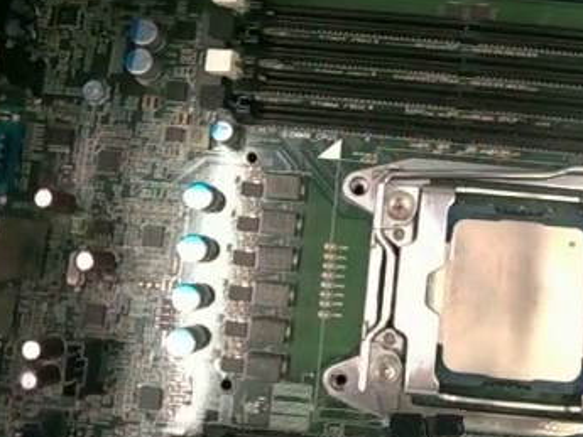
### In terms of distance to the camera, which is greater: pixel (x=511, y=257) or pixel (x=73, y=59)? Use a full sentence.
Measured from the camera, the farther of pixel (x=511, y=257) and pixel (x=73, y=59) is pixel (x=73, y=59).

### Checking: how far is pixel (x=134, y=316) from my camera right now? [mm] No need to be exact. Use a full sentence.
The camera depth at pixel (x=134, y=316) is 202 mm.

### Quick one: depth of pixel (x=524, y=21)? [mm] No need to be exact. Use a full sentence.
The estimated depth of pixel (x=524, y=21) from the camera is 191 mm.

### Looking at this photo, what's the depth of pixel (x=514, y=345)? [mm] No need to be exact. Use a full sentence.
Along the camera's viewing axis, pixel (x=514, y=345) is 179 mm out.

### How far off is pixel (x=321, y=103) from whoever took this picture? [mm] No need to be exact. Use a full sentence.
The distance between the lens and pixel (x=321, y=103) is 197 mm.

